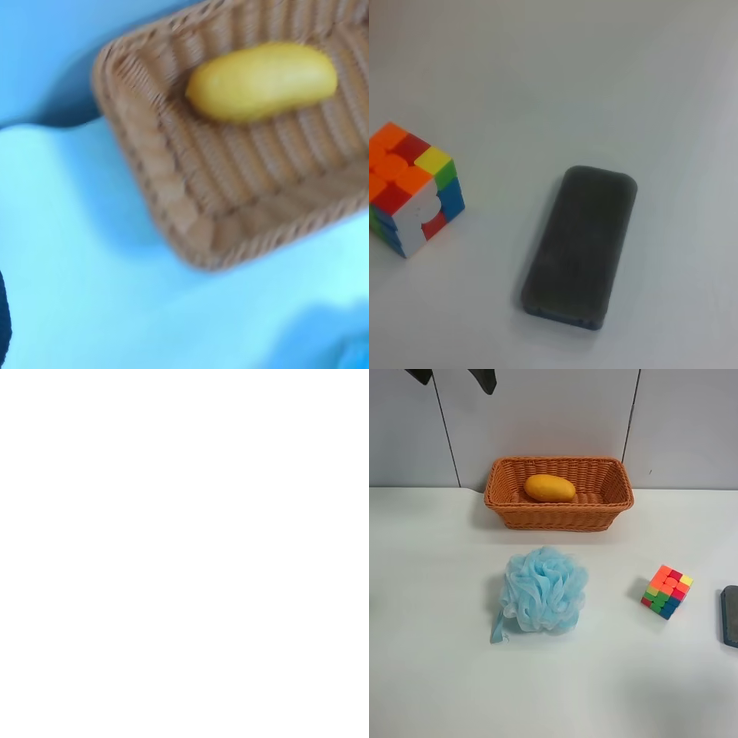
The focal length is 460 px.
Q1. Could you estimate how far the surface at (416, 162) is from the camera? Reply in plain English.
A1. Depth: 13.0 inches.

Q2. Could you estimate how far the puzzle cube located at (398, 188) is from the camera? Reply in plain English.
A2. Depth: 12.7 inches.

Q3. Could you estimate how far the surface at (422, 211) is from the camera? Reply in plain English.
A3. Depth: 13.3 inches.

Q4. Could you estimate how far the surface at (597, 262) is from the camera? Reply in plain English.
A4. Depth: 13.4 inches.

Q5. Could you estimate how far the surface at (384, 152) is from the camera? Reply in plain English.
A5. Depth: 13.2 inches.

